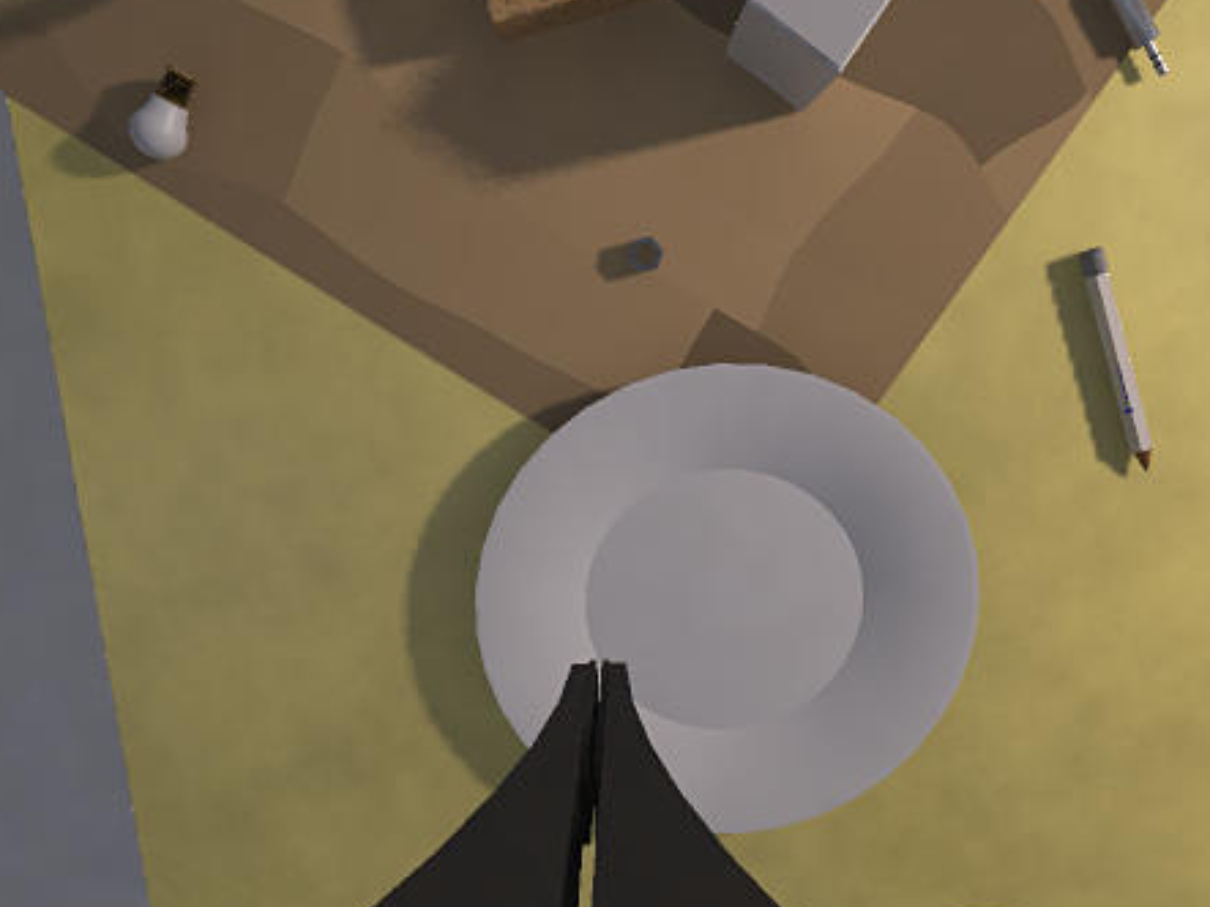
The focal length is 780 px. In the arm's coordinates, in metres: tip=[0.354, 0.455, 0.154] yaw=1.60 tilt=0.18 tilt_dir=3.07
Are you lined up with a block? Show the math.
Block: at (818, 9)
Spot straight below the gripper: (620, 415)
Error right in the image ≈ 0.066 m
Error up in the image ≈ 0.137 m
Image right, in the arm's axes = (cos(yaw), sin(yaw)) = (cos(1.60), sin(1.60)) = (-0.029, 1.000)
Image up, in the arm's axes = (-sin(yaw), cos(yaw)) = (-1.000, -0.029)
Move = error right × image right + error up × image up = 0.066 × (-0.029, 1.000) + 0.137 × (-1.000, -0.029) = (-0.139, 0.062) m
Goal = tip + move = (0.354, 0.455) + (-0.139, 0.062) = (0.215, 0.517) m
Length of the move = √((-0.139)² + 0.062²) = 0.152 m
Lined up (within 0.02 m)? 0.152 ≥ 0.02, so no
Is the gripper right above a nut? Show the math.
Nut: at (654, 260)
Spot straight below the gripper: (620, 415)
Error right in the image ≈ 0.015 m
Error up in the image ≈ 0.062 m
Image right, in the arm's axes = (cos(yaw), sin(yaw)) = (cos(1.60), sin(1.60)) = (-0.029, 1.000)
Image up, in the arm's axes = (-sin(yaw), cos(yaw)) = (-1.000, -0.029)
Move = error right × image right + error up × image up = 0.015 × (-0.029, 1.000) + 0.062 × (-1.000, -0.029) = (-0.062, 0.013) m
Goal = tip + move = (0.354, 0.455) + (-0.062, 0.013) = (0.292, 0.468) m
Length of the move = √((-0.062)² + 0.013²) = 0.063 m
Lined up (within 0.02 m)? 0.063 ≥ 0.02, so no
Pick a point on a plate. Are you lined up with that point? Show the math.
Plate: at (738, 585)
Spot straight below the gripper: (620, 415)
Error right in the image ≈ 0.052 m
Error up in the image ≈ -0.080 m
Image right, in the arm's axes = (cos(yaw), sin(yaw)) = (cos(1.60), sin(1.60)) = (-0.029, 1.000)
Image up, in the arm's axes = (-sin(yaw), cos(yaw)) = (-1.000, -0.029)
Move = error right × image right + error up × image up = 0.052 × (-0.029, 1.000) + (-0.080) × (-1.000, -0.029) = (0.078, 0.054) m
Goal = tip + move = (0.354, 0.455) + (0.078, 0.054) = (0.432, 0.509) m
Length of the move = √(0.078² + 0.054²) = 0.095 m
Lined up (within 0.02 m)? 0.095 ≥ 0.02, so no
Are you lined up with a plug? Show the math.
Plug: at (1134, 17)
Spot straight below the gripper: (620, 415)
Error right in the image ≈ 0.197 m
Error up in the image ≈ 0.148 m
Image right, in the arm's axes = (cos(yaw), sin(yaw)) = (cos(1.60), sin(1.60)) = (-0.029, 1.000)
Image up, in the arm's axes = (-sin(yaw), cos(yaw)) = (-1.000, -0.029)
Move = error right × image right + error up × image up = 0.197 × (-0.029, 1.000) + 0.148 × (-1.000, -0.029) = (-0.154, 0.193) m
Goal = tip + move = (0.354, 0.455) + (-0.154, 0.193) = (0.200, 0.648) m
Length of the move = √((-0.154)² + 0.193²) = 0.247 m
Lined up (within 0.02 m)? 0.247 ≥ 0.02, so no
